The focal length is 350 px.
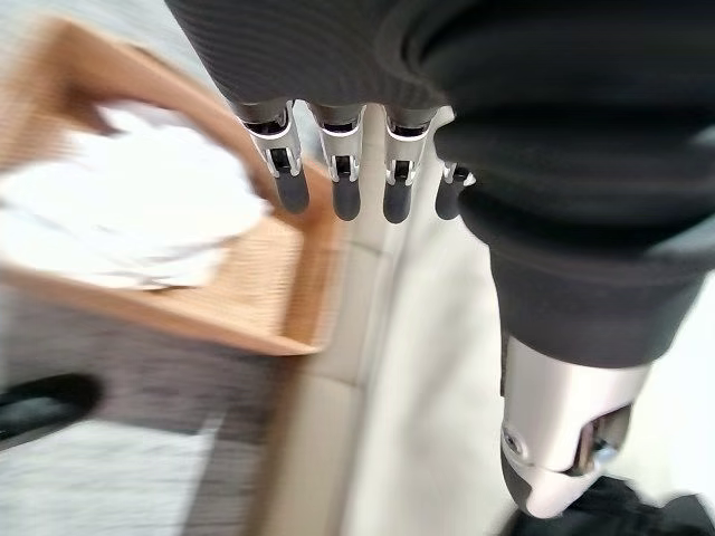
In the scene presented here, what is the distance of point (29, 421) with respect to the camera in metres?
0.424

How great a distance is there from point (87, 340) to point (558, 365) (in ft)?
2.019

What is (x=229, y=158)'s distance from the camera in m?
0.466

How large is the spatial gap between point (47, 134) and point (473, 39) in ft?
1.836

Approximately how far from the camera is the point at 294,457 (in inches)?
16.45

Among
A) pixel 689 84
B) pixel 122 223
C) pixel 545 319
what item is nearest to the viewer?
pixel 689 84

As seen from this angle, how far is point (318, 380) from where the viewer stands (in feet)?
1.497

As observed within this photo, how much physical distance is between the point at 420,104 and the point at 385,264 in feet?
1.414

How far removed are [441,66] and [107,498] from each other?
2.135ft

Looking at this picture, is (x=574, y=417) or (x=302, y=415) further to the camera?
(x=302, y=415)

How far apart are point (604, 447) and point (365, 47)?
0.297 feet

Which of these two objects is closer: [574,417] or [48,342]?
[574,417]

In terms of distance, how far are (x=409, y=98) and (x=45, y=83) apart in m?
0.530

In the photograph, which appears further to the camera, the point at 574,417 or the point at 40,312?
the point at 40,312

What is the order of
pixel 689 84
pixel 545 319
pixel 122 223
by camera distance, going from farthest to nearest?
pixel 122 223, pixel 545 319, pixel 689 84

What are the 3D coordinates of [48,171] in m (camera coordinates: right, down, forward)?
(-0.320, -0.119, 0.352)

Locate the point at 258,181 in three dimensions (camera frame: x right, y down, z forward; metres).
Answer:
(-0.165, -0.167, 0.541)

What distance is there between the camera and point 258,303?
523 millimetres

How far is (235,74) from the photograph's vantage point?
3.05 inches

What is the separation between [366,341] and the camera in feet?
1.544

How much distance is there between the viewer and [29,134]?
40.1 cm

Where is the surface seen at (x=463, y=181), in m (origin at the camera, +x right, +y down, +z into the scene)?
(0.038, -0.041, 0.135)

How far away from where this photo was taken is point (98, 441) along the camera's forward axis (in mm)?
486
